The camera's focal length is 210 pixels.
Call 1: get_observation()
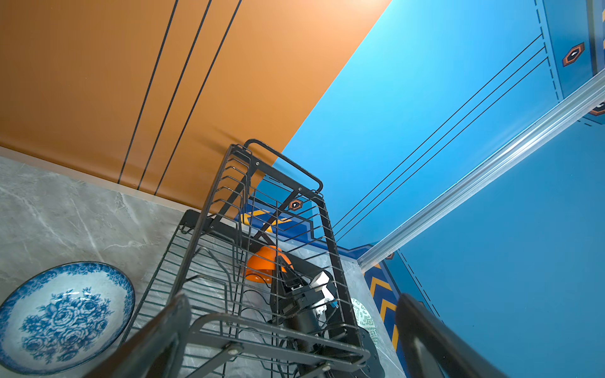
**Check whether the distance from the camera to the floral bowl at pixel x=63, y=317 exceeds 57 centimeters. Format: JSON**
{"estimate": false}

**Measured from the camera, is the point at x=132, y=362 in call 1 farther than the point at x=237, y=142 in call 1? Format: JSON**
{"estimate": false}

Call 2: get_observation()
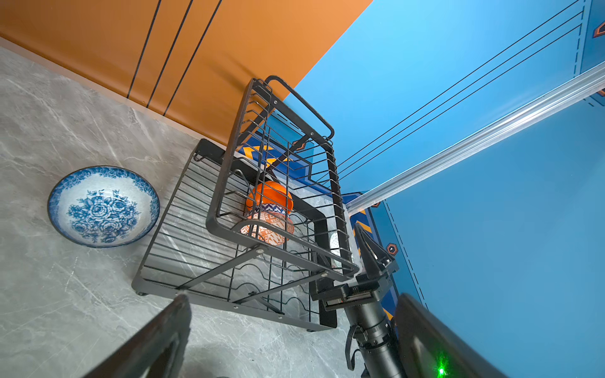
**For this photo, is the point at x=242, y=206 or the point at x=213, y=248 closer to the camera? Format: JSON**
{"estimate": "point at x=213, y=248"}

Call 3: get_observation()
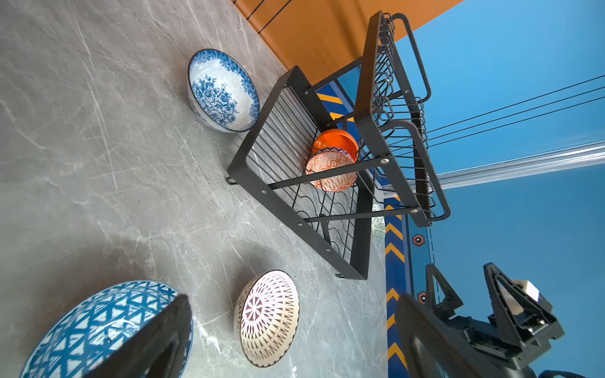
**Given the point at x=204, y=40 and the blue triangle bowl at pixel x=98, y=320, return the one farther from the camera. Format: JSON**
{"estimate": "point at x=204, y=40"}

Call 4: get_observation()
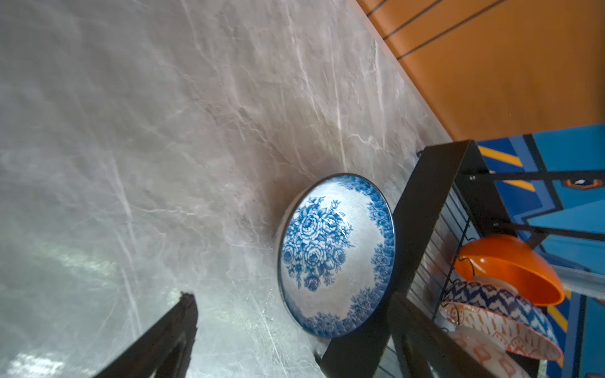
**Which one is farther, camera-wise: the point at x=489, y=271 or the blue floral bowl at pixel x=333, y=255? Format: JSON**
{"estimate": "point at x=489, y=271"}

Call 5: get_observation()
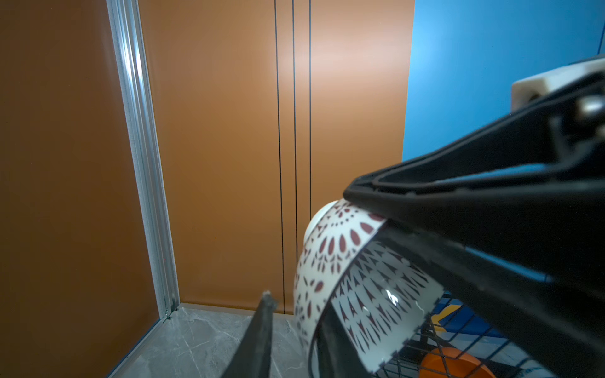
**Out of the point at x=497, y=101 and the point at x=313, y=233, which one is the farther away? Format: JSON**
{"estimate": "point at x=497, y=101"}

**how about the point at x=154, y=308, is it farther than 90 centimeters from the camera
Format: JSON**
{"estimate": false}

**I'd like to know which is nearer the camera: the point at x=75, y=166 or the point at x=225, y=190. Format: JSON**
{"estimate": "point at x=75, y=166"}

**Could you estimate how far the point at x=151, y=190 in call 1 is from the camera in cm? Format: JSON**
{"estimate_cm": 50.4}

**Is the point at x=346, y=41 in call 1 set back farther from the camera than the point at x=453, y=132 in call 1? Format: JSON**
{"estimate": false}

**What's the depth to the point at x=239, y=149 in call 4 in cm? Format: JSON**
{"estimate_cm": 18.1}

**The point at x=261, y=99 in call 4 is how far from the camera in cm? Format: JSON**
{"estimate_cm": 19.0}

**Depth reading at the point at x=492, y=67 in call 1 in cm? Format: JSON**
{"estimate_cm": 47.5}

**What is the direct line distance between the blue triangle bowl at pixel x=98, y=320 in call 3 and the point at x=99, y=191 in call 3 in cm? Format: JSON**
{"estimate_cm": 12.1}

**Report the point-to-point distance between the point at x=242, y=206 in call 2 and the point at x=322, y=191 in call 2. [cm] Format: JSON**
{"estimate_cm": 40.2}

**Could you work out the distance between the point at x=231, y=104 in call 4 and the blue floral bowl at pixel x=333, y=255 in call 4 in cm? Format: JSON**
{"estimate_cm": 16.4}

